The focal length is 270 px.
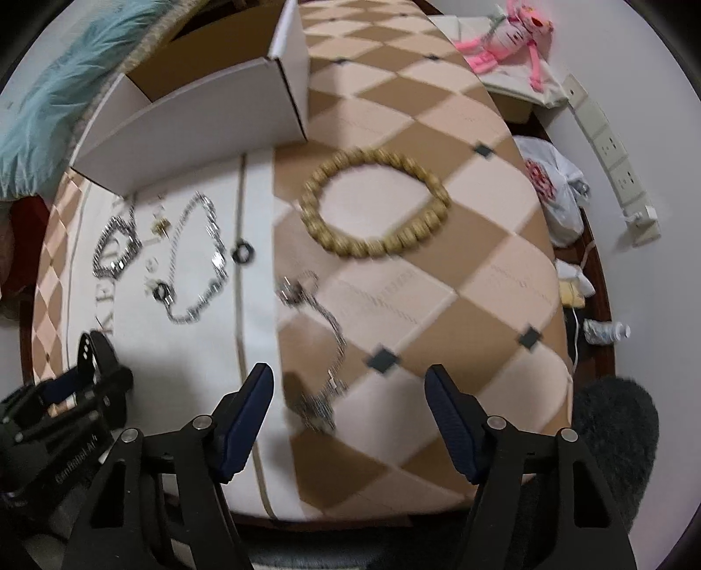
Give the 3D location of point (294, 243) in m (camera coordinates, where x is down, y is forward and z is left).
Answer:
(-0.030, 0.144, 0.029)

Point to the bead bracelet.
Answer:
(375, 201)

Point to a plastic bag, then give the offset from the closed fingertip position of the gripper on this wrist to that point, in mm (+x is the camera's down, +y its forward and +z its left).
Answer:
[551, 188], offset (-255, 262, -404)

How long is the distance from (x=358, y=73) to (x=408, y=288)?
0.586 ft

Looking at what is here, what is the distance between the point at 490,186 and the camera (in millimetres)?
137

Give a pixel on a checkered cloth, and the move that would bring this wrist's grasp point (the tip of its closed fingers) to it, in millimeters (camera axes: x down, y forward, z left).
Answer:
[438, 281], offset (-45, 4, -45)

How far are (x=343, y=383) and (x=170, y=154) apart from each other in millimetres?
187

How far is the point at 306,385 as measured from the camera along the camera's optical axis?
133 mm

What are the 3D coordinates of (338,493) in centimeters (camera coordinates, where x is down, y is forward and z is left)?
(10.9, 12.2, 0.5)

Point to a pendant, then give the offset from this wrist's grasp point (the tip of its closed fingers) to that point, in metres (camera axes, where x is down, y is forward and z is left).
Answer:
(317, 412), offset (0.022, 0.001, 0.017)

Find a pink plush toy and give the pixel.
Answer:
(508,35)

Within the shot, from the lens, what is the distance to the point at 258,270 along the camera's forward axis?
0.144 metres

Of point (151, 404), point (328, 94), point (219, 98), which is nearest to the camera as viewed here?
point (219, 98)

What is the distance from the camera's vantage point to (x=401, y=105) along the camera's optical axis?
152 mm

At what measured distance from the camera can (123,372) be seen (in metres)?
0.136

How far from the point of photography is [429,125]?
0.148 metres

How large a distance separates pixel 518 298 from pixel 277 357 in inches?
5.28

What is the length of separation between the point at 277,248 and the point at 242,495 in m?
0.153

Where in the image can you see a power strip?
[613,162]

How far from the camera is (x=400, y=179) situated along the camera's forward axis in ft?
0.471

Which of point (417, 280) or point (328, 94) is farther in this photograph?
point (328, 94)

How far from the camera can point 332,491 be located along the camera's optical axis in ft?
0.403
